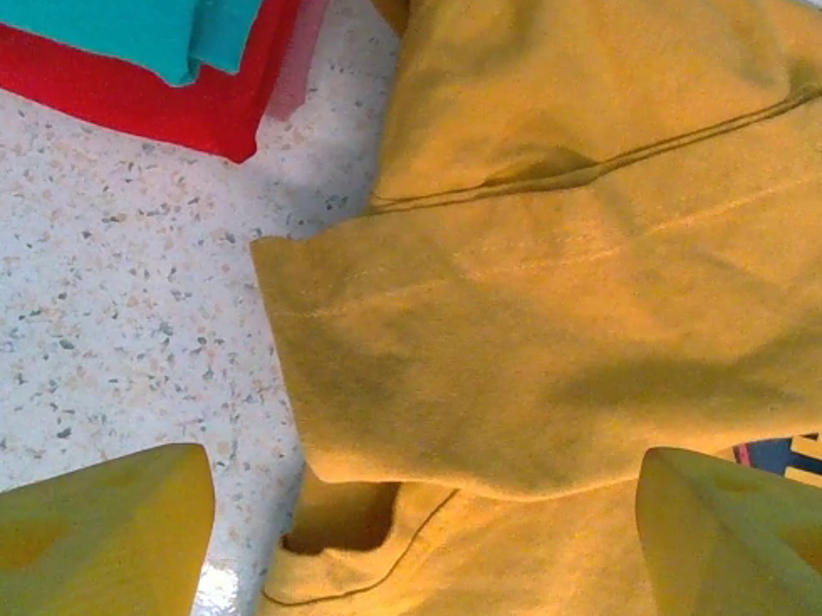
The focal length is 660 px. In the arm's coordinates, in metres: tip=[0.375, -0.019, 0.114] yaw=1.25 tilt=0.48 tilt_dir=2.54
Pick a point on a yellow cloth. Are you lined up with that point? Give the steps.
Yellow cloth: pixel (655, 225)
Going straight down, the gripper lands at: (385, 378)
Offset right in the image ≈ 0.082 m
Offset up in the image ≈ 0.038 m
Image right, in the arm's axes = (cos(yaw), sin(yaw)) = (cos(1.25), sin(1.25)) = (0.315, 0.949)
Image up, in the arm's axes = (-sin(yaw), cos(yaw)) = (-0.949, 0.315)
Move = offset right * image right + offset up * image up = 0.082 * (0.315, 0.949) + 0.038 * (-0.949, 0.315) = (-0.010, 0.090) m
New position = tip + move = (0.375, -0.019) + (-0.010, 0.090) = (0.365, 0.071) m
Distance to move = sqrt((-0.010)^2 + 0.090^2) = 0.091 m
Lined up (within 0.02 m)? 0.091 >= 0.02, so no
